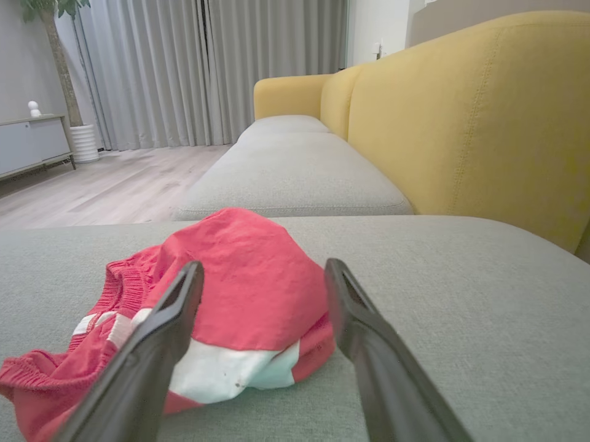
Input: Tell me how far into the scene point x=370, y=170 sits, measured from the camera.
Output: 87.5 cm
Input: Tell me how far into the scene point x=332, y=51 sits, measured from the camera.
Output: 345.9 cm
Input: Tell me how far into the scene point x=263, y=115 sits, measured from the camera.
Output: 280.8 cm
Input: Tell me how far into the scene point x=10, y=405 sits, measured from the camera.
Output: 17.6 cm
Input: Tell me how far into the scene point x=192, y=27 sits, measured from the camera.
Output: 328.1 cm
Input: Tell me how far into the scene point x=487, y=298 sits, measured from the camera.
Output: 29.6 cm
